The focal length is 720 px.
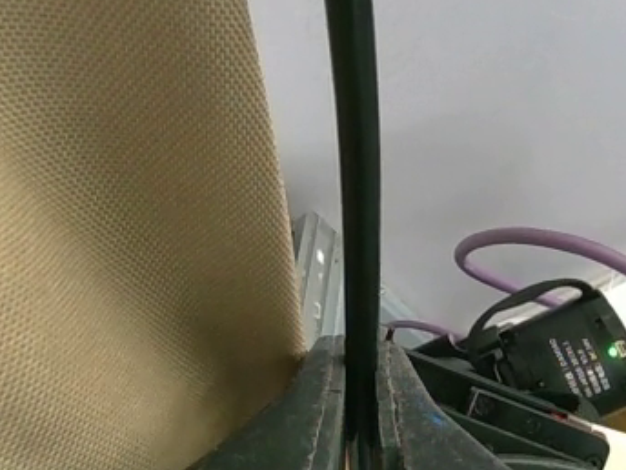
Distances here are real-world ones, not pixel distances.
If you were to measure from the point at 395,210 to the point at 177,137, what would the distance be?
703mm

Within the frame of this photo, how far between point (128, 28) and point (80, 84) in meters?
0.011

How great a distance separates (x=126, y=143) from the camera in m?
0.102

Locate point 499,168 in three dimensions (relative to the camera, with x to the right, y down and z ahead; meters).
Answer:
(0.195, -0.069, 0.738)

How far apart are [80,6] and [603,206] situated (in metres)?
0.754

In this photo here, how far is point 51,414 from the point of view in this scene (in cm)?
10.9

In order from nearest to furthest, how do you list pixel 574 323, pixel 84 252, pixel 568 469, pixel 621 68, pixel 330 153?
pixel 84 252, pixel 568 469, pixel 574 323, pixel 621 68, pixel 330 153

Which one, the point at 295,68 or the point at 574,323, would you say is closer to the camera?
the point at 574,323

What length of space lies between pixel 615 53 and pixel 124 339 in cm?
62.5

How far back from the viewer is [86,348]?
112 millimetres

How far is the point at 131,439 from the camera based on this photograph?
0.120 metres

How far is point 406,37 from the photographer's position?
0.647 metres

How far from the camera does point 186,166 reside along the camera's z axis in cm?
10.4

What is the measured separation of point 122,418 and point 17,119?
50 millimetres

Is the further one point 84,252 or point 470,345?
point 470,345

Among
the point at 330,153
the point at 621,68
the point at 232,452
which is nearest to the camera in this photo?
the point at 232,452

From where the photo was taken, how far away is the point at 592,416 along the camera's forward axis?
0.304m

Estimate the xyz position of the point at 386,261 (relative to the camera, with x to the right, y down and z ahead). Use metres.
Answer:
(0.089, 0.032, 0.856)

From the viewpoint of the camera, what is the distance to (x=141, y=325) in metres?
0.117

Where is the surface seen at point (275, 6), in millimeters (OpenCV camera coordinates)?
(-32, -202, 648)

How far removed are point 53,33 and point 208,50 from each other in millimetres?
19

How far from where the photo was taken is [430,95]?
2.251 ft
